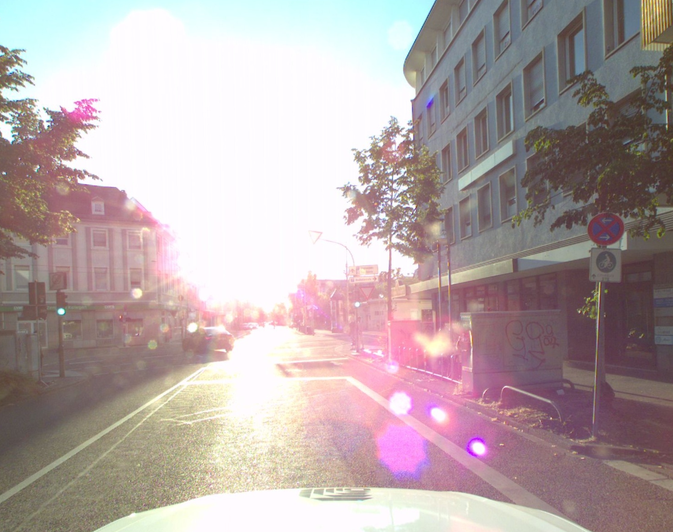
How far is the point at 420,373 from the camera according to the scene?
1195cm

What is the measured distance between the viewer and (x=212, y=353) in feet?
78.3

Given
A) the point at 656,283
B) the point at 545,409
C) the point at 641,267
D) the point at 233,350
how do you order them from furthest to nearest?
the point at 233,350
the point at 641,267
the point at 656,283
the point at 545,409

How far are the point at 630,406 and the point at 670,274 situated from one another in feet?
15.7

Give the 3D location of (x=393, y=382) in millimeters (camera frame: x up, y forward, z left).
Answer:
(-2945, 10907, -1434)

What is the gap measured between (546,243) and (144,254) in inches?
1430

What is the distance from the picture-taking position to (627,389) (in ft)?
27.1

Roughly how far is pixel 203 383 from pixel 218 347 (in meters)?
12.5

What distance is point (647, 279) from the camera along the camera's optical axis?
461 inches

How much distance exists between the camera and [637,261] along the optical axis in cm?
1203

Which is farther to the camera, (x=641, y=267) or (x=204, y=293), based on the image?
(x=204, y=293)

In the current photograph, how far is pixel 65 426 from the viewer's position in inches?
268

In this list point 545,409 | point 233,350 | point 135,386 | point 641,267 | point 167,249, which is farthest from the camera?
point 167,249

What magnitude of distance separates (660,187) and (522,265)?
7489mm

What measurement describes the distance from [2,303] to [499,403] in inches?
1589

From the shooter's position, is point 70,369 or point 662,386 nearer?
point 662,386

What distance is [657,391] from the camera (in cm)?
802

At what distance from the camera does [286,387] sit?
1031 centimetres

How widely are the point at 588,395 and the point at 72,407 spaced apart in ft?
31.5

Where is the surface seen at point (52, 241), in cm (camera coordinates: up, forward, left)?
(55, 1066, 690)

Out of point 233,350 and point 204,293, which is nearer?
point 233,350

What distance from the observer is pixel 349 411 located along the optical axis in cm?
730

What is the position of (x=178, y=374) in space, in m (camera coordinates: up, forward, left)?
(-3.55, 14.09, 5.25)
